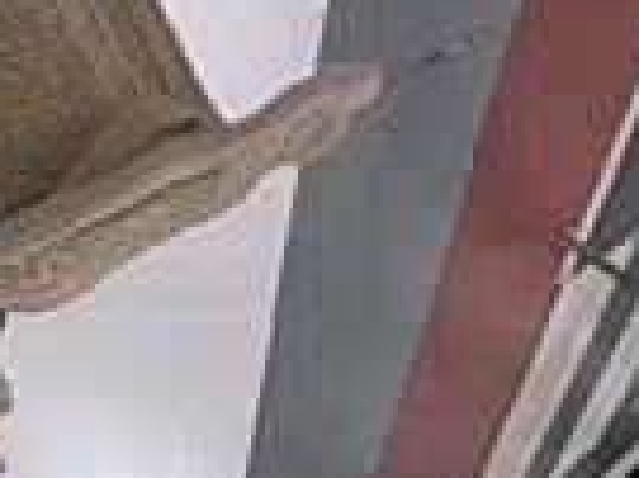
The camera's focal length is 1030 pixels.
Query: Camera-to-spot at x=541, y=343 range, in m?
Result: Roughly 4.10m from the viewpoint.
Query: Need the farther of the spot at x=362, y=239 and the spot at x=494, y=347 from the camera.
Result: The spot at x=494, y=347 sits farther back.
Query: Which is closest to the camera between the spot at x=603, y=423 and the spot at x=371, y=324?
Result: The spot at x=371, y=324 is the nearer one.
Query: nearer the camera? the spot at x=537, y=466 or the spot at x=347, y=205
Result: I'd say the spot at x=347, y=205.
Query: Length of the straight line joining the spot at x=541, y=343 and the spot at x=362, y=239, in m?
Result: Roughly 1.79m.
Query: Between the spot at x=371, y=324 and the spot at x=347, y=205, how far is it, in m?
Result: About 0.58m apart.
